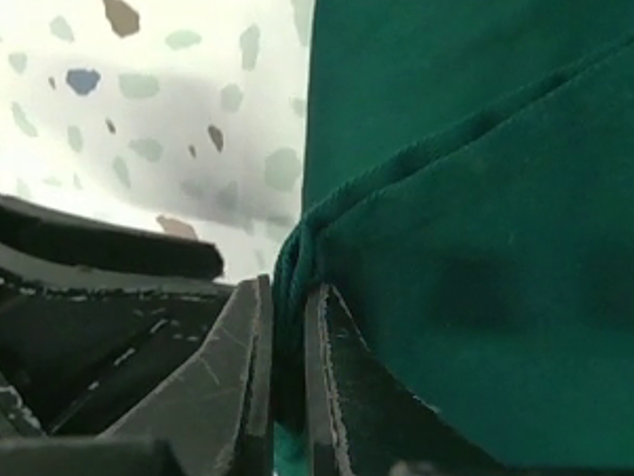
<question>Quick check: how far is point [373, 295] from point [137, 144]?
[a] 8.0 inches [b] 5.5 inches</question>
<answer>a</answer>
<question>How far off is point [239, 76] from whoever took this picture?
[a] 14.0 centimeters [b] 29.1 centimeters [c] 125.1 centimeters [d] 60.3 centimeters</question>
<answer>b</answer>
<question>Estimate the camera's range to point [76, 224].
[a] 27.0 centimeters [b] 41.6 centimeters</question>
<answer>a</answer>
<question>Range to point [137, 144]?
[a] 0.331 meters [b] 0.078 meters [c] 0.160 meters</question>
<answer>a</answer>
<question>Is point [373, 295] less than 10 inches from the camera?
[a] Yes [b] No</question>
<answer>a</answer>
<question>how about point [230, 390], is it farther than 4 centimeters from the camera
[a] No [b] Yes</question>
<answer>b</answer>
